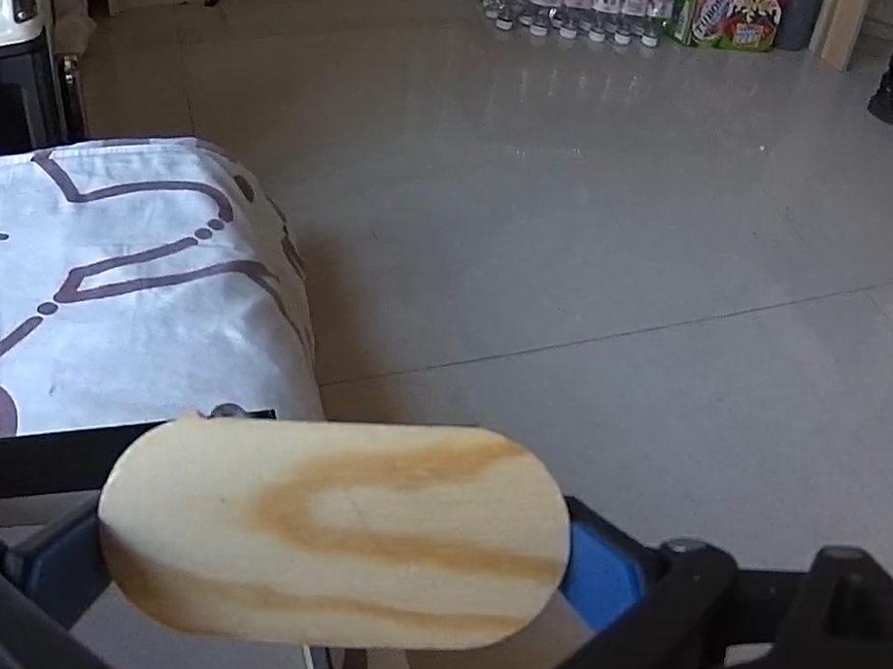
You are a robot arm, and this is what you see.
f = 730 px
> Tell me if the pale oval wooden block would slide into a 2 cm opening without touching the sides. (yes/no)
No.
